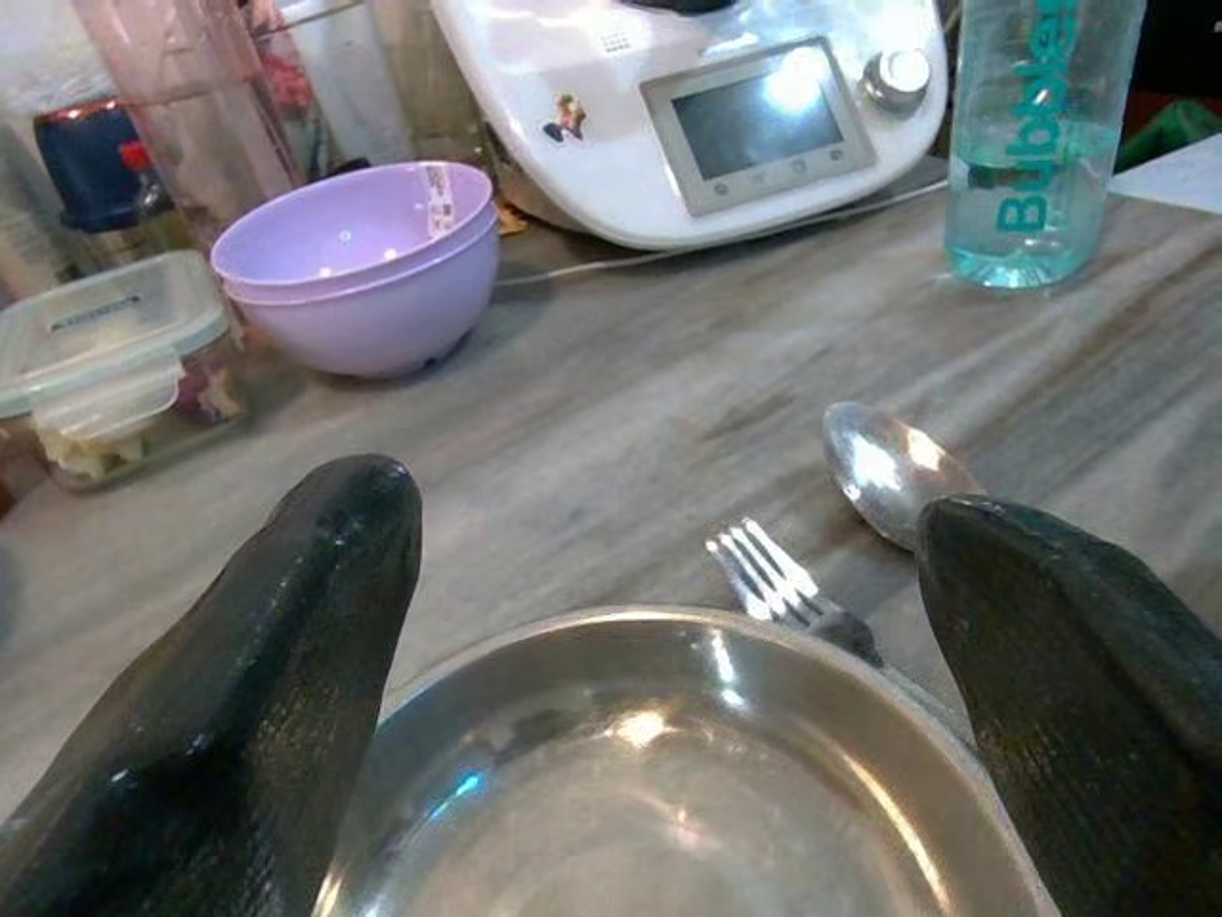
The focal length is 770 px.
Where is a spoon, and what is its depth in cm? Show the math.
Location: (888, 467)
Endpoints: (853, 503), (924, 432)
Size in the image = √((924 - 853)² + (503 - 432)²) = 100 px
True size ≈ 3.1 cm
Distance from the camera = focal length · true size / size in the image = 770 · 3.1 / 100 = 23.9 cm
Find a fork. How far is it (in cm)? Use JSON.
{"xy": [774, 587], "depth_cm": 23.6}
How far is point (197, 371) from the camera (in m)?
0.362
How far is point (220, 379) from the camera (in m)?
0.372
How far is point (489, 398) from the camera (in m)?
0.373
